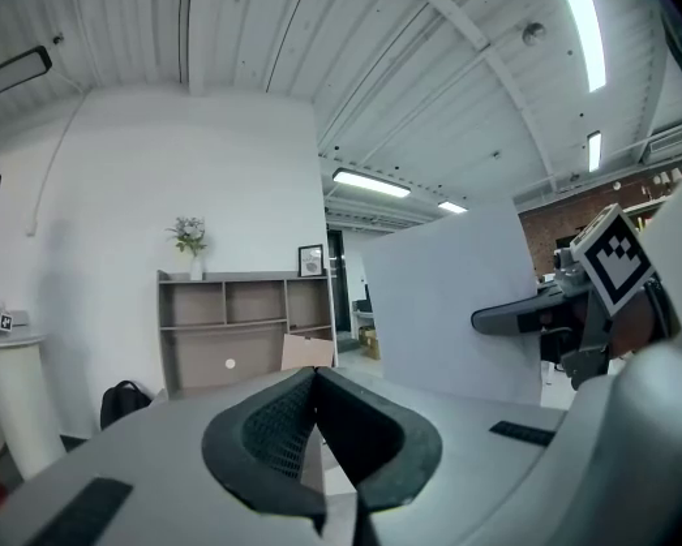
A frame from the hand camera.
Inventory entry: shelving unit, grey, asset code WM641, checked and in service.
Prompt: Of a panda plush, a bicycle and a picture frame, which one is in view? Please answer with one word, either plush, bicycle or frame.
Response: Frame

Prompt: From the camera, how far is the point at x=330, y=351 (cm)? Format: JSON
Response: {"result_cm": 82.1}

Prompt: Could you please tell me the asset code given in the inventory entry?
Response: The asset code is WM641.

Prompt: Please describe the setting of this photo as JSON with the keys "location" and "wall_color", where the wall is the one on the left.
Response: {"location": "indoors", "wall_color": "white"}

Prompt: Which is further into the scene, the point at x=325, y=258 or the spot at x=449, y=299? Format: JSON
Response: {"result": "point at x=325, y=258"}

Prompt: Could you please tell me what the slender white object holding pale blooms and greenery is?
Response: It is a vase of flowers.

